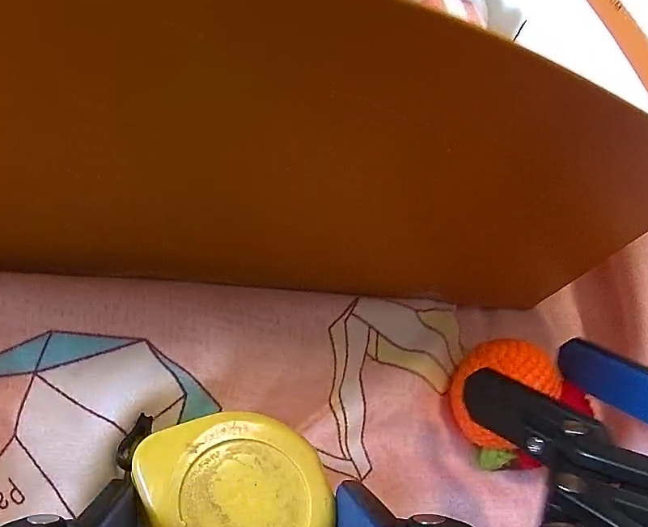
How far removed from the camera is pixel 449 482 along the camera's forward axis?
23.6cm

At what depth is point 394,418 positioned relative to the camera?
9.51 inches

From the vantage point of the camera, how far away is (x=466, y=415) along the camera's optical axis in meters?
0.234

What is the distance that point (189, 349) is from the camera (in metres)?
0.209

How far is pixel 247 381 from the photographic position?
0.706 feet

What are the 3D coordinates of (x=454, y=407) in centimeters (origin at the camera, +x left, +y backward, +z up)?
(-5.6, -24.7, -5.9)

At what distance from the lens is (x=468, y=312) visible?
0.287 metres

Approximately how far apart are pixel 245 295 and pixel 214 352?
28 millimetres

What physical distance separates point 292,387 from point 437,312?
8.8cm

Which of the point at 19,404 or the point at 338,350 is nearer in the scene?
the point at 19,404

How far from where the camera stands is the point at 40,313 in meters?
0.187

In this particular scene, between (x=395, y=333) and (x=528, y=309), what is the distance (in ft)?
0.300

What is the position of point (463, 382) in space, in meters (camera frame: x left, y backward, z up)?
(-0.057, -0.236, -0.046)

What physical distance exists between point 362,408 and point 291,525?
0.113 meters

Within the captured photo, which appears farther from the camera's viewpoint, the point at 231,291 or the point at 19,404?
the point at 231,291

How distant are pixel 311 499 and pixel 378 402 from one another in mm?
114

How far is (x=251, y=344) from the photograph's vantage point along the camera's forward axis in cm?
22.4

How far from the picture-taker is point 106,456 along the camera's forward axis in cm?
17.2

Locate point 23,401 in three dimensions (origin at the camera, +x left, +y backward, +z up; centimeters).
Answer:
(9.4, -16.8, -4.2)
